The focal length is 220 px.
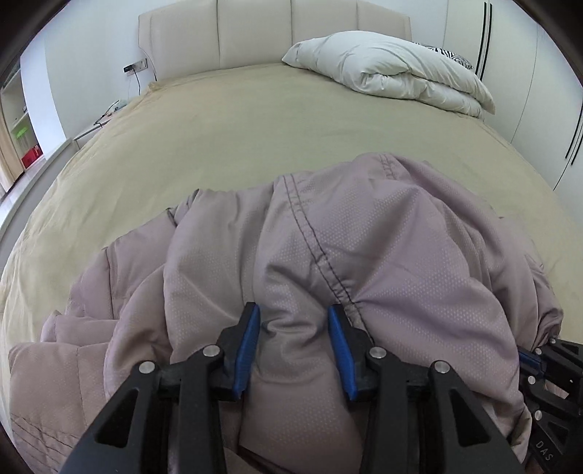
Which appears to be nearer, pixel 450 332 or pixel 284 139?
pixel 450 332

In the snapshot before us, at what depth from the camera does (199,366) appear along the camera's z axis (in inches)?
2.50

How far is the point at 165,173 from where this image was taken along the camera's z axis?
0.810ft

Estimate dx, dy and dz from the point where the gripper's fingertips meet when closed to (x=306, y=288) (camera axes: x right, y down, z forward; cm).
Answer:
(0.7, -1.8, -2.1)

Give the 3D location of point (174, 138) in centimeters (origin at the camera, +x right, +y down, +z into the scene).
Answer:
(-21.0, -20.6, 32.2)

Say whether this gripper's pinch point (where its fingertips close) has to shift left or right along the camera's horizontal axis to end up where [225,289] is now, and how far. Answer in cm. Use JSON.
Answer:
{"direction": "left", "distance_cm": 3.5}

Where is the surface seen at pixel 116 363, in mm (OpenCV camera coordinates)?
(-85, 53, 73)

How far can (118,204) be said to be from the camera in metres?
0.211

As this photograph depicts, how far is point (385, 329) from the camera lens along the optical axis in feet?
0.312

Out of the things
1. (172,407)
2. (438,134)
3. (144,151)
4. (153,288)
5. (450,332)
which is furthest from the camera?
(438,134)

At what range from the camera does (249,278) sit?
119 millimetres

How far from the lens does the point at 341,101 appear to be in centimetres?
46.5

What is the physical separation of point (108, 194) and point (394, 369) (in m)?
0.353

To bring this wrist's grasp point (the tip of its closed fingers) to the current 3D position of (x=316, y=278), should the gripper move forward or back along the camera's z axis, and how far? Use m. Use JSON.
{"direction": "back", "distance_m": 0.023}

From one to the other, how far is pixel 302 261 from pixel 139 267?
4.53 inches

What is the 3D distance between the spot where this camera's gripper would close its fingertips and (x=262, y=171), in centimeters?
17.4

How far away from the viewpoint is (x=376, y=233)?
106 millimetres

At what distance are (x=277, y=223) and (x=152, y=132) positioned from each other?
1.434 feet

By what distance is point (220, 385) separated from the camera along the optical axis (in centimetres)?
6.1

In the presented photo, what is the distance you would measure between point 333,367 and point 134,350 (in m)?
0.097

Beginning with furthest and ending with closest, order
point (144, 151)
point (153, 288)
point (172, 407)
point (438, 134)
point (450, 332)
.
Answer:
point (438, 134) → point (144, 151) → point (153, 288) → point (450, 332) → point (172, 407)

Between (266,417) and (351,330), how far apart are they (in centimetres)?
5.2

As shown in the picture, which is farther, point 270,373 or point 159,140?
point 159,140

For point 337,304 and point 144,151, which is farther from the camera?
point 144,151

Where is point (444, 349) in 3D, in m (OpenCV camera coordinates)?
(0.069, 0.043, 0.077)

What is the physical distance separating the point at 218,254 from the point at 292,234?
0.139 ft

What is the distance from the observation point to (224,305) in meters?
0.108
